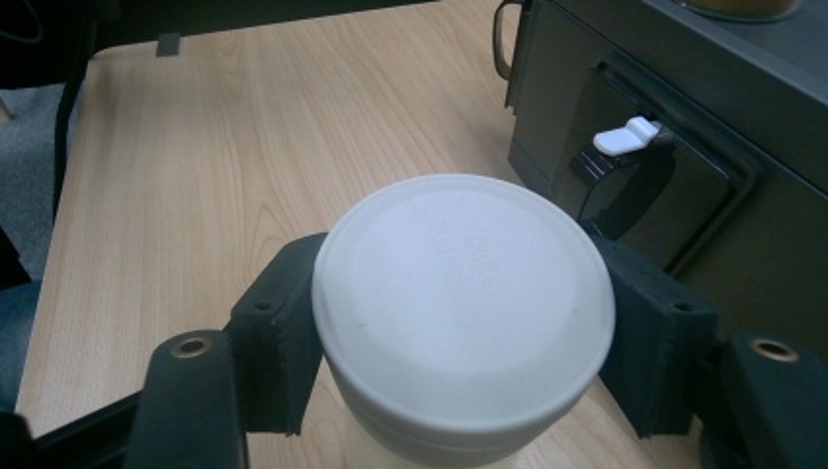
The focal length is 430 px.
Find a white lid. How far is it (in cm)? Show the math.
Position in the image: (463, 307)
Edges: (328, 361), (604, 268)
Apparent size = √((604 - 328)² + (361 - 268)²) = 291 px
True size ≈ 5.5 cm
Distance = focal length · true size / apparent size = 430 · 5.5 / 291 = 8.1 cm
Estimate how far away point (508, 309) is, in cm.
7.7
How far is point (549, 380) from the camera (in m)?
0.070
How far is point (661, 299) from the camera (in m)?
0.070
